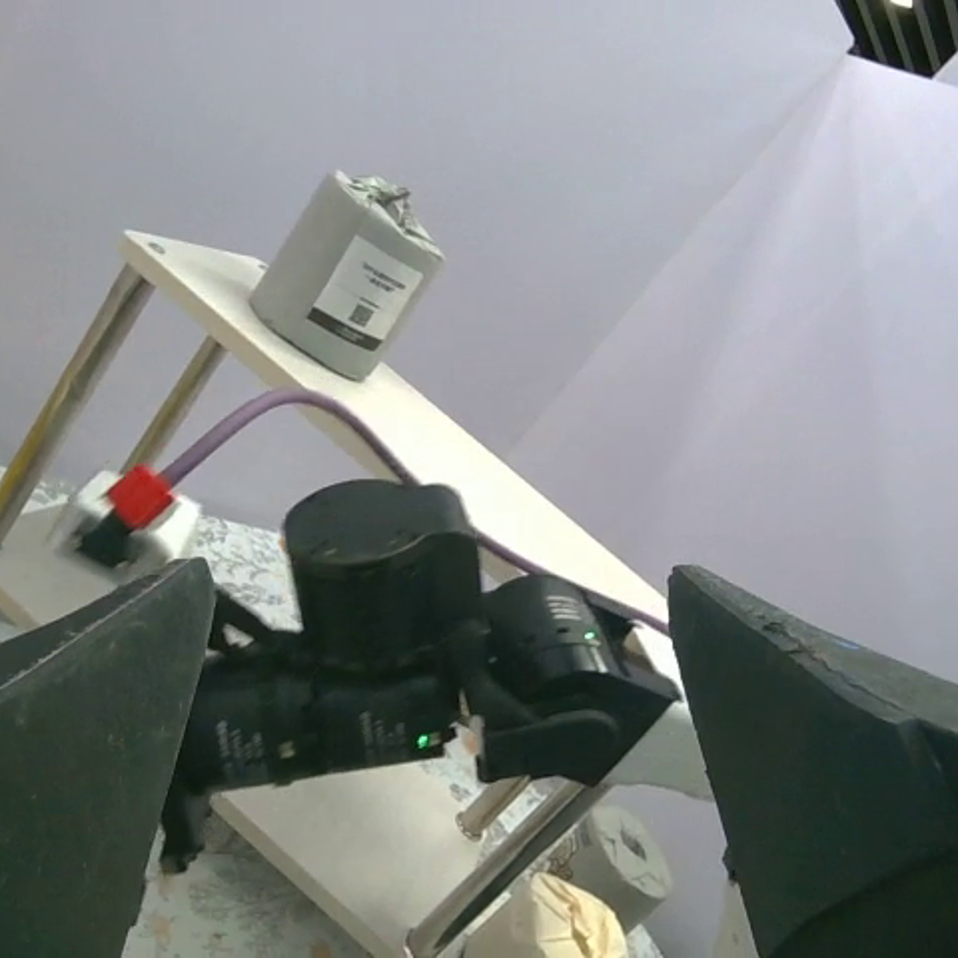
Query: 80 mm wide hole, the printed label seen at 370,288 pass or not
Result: yes
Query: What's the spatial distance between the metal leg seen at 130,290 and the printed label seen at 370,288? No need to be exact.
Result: roughly 164 mm
